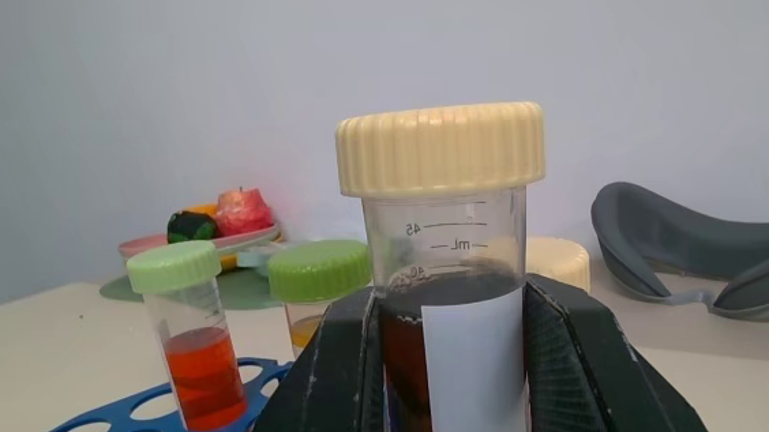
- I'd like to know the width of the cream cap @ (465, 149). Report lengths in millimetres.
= 12
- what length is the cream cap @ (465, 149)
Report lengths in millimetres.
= 31
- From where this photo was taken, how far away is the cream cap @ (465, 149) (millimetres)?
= 76
